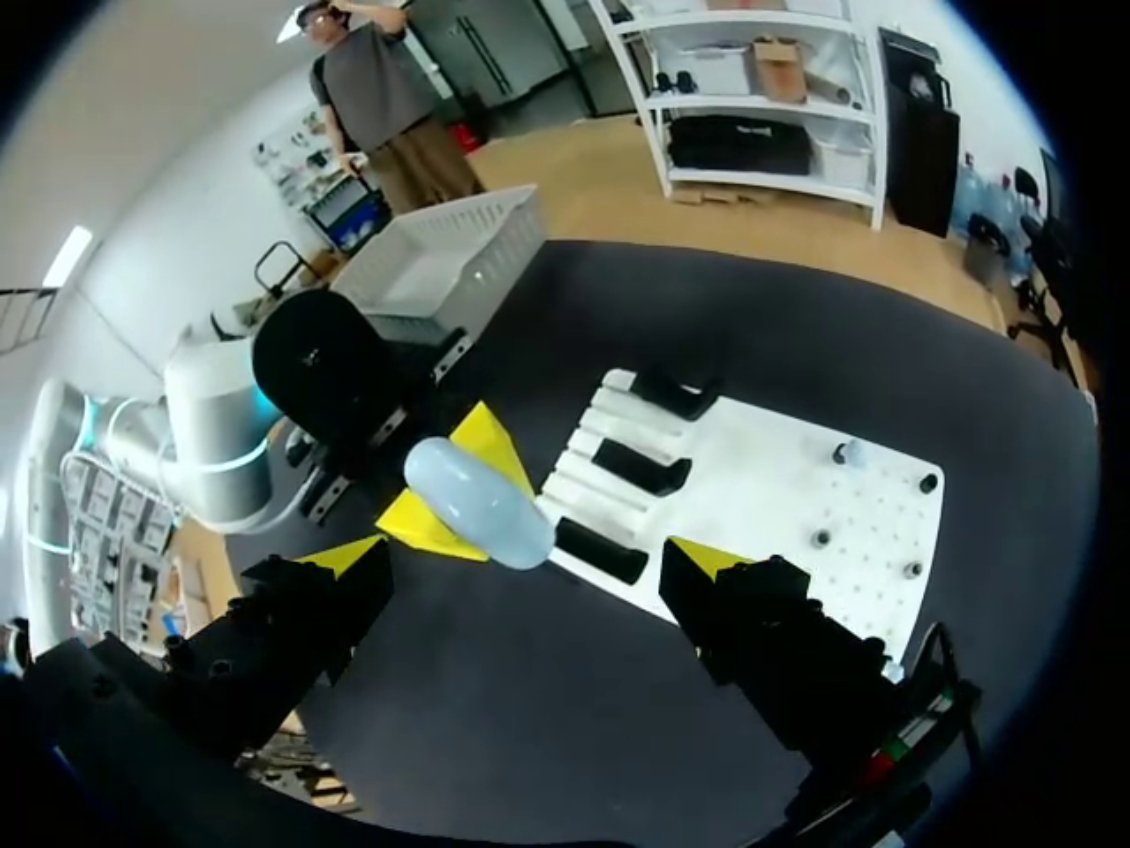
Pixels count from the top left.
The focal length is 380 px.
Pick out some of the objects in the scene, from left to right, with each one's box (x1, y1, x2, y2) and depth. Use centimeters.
white plastic basket: [332, 186, 546, 343], 55.8 cm
black plastic holder: [556, 518, 648, 585], 20.9 cm
white metal shelf: [667, 168, 876, 208], 113.3 cm
black case: [669, 115, 812, 175], 130.2 cm

